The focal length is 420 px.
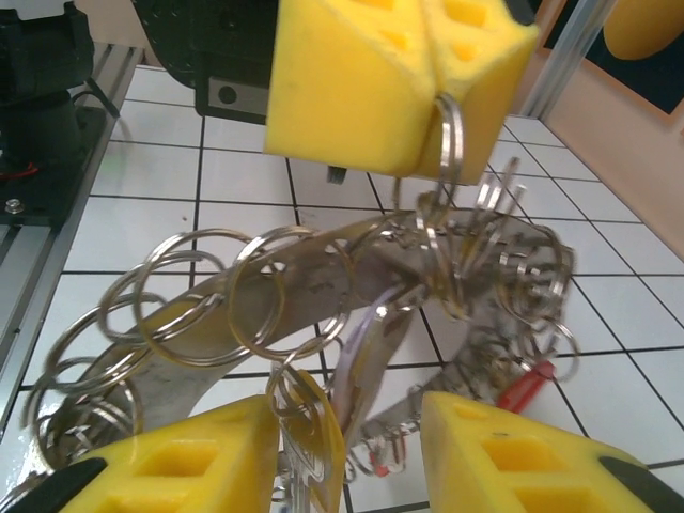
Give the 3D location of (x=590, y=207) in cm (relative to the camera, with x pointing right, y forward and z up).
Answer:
(35.3, 59.4, 7.5)

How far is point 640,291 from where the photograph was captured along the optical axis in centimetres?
47.9

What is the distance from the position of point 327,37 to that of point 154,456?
7.4 centimetres

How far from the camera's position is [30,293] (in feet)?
1.025

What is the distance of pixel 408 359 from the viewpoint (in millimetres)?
344

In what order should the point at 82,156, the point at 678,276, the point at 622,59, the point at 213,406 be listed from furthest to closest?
the point at 622,59
the point at 678,276
the point at 82,156
the point at 213,406

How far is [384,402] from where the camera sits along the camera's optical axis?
1.022ft

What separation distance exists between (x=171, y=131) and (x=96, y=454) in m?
0.503

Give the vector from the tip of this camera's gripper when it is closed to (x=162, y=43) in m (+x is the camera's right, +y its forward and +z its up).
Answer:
(-0.057, 0.036, 0.101)

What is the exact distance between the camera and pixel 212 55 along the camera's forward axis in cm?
13.0

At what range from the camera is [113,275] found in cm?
34.0

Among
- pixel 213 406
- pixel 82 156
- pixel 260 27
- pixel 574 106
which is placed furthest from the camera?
pixel 574 106

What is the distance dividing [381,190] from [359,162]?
444mm

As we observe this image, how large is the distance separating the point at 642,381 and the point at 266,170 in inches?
17.10

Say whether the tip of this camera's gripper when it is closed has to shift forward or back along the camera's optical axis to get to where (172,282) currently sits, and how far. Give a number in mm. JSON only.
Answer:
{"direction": "forward", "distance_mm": 254}

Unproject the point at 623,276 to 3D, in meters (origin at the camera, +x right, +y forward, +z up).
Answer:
(0.332, 0.492, -0.018)

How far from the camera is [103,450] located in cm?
6.8

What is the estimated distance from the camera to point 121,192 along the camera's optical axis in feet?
1.344

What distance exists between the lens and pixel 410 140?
0.065 meters

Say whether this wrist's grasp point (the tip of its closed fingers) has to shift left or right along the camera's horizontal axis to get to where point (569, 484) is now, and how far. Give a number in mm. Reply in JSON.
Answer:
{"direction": "right", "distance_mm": 29}

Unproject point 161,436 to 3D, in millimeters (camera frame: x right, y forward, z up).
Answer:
(-31, 72, -30)

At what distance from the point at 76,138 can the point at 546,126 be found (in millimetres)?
756

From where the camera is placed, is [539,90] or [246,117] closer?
[246,117]

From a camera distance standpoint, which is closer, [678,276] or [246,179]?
[246,179]

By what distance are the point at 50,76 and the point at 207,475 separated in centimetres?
39.4

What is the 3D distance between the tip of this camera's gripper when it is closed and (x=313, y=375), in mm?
230

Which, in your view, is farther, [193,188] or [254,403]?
[193,188]
